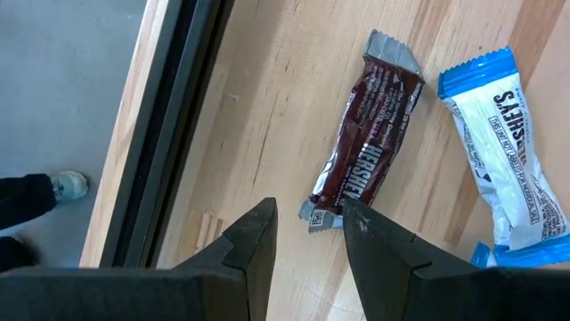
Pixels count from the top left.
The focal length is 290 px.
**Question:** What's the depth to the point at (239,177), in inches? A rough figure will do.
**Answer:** It's 6 in away.

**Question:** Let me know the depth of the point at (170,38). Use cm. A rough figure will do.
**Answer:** Around 13 cm.

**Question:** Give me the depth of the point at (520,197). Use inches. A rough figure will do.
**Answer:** Depth: 4 in.

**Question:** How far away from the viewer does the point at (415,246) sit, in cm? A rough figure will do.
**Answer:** I'd estimate 7 cm.

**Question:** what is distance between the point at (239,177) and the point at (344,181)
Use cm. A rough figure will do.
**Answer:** Approximately 5 cm.

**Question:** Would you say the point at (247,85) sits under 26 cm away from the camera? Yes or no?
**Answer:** Yes.

